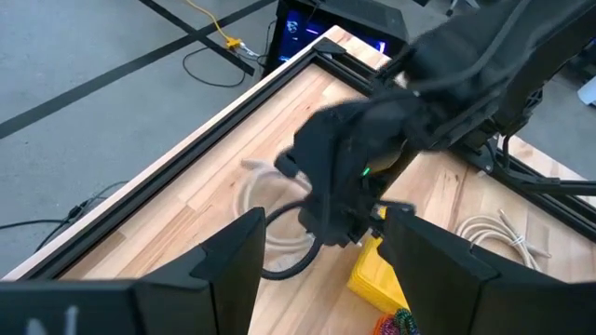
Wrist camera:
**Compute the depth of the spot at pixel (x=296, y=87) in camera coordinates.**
601 millimetres.

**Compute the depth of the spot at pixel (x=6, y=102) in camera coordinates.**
1326 millimetres.

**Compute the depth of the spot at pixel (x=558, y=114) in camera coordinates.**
2608 millimetres.

